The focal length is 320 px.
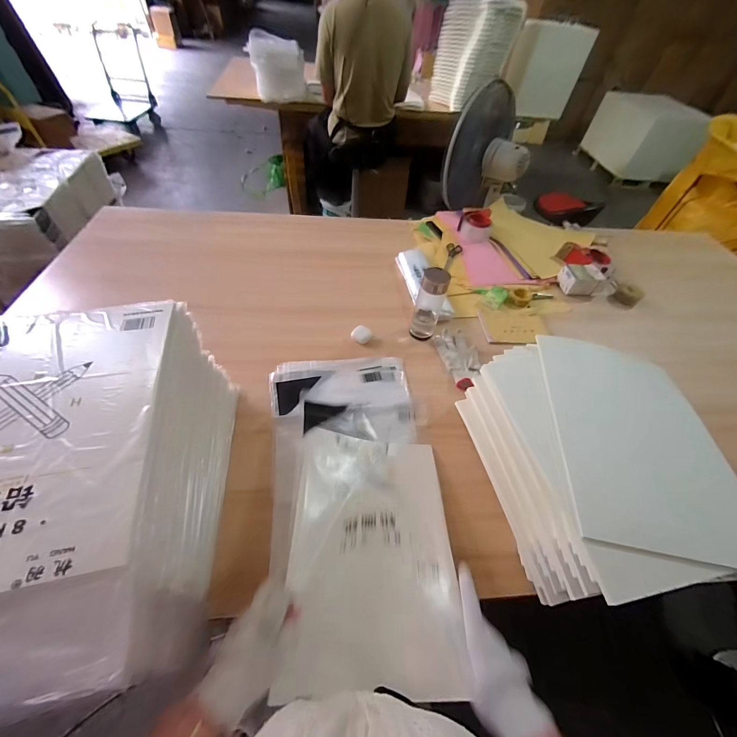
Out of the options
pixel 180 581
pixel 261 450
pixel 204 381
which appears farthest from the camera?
pixel 261 450

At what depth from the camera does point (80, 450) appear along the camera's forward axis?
0.360m

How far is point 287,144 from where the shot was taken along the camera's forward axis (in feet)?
7.271

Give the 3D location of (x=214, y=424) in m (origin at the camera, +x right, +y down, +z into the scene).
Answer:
(-0.285, 0.104, 0.593)

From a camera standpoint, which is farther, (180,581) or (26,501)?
(180,581)

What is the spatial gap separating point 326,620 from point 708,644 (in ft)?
5.603

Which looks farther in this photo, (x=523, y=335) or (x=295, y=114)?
(x=295, y=114)

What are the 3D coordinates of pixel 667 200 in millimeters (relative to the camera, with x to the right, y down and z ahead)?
(1729, -971, 1849)

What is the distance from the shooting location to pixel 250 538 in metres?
0.545

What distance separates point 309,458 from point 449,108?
266.9 cm

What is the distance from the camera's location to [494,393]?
1.900ft

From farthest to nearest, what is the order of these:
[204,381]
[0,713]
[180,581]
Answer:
1. [204,381]
2. [180,581]
3. [0,713]

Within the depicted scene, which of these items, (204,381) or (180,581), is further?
(204,381)

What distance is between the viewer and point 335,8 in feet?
4.578

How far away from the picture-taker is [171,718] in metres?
0.307

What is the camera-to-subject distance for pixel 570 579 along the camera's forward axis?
424 mm

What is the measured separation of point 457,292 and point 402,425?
0.506 m

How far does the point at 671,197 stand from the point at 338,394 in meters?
2.343

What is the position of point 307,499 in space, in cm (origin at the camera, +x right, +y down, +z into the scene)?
(-10.1, 21.5, 52.3)

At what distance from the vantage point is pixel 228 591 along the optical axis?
1.629 ft

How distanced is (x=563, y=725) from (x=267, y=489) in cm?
141.6

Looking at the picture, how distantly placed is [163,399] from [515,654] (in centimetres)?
55.2

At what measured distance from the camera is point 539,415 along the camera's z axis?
1.712 feet
